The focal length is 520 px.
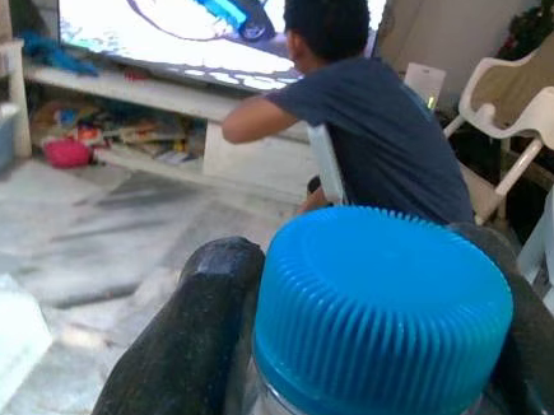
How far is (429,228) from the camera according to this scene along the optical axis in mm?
71

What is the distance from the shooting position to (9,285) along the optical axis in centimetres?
127.8

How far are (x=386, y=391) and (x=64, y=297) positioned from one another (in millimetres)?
1340

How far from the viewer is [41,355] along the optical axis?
3.633ft

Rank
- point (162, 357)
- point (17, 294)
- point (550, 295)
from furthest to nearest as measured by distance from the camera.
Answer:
point (17, 294), point (550, 295), point (162, 357)

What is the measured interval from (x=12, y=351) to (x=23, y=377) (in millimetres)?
79

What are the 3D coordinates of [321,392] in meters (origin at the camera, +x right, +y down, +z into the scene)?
(0.005, 0.022, 0.062)

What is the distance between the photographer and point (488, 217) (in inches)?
56.68

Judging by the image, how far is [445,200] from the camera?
3.283 feet

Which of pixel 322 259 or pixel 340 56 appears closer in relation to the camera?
pixel 322 259

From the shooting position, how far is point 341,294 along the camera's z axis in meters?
0.06

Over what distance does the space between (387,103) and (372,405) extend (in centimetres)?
94.6

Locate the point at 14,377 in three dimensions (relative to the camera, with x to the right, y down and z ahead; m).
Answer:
(-0.524, 0.341, 1.049)

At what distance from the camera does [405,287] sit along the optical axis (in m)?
0.06

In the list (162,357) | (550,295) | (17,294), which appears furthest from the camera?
(17,294)

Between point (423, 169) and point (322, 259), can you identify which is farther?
point (423, 169)

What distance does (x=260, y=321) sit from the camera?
66 millimetres

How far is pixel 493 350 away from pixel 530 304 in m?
0.02

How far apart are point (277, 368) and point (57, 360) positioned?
1173mm

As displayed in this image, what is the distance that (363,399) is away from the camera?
0.200 ft

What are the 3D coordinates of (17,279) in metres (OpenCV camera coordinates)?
(-0.642, 0.179, 1.305)

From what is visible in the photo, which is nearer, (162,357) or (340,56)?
(162,357)
